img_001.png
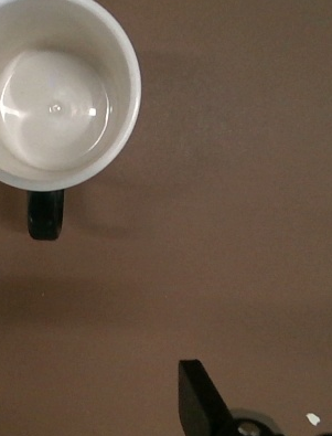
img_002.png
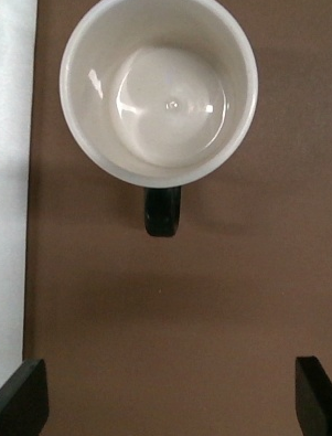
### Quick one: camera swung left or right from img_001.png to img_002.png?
left

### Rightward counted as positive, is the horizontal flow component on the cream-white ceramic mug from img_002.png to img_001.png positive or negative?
negative

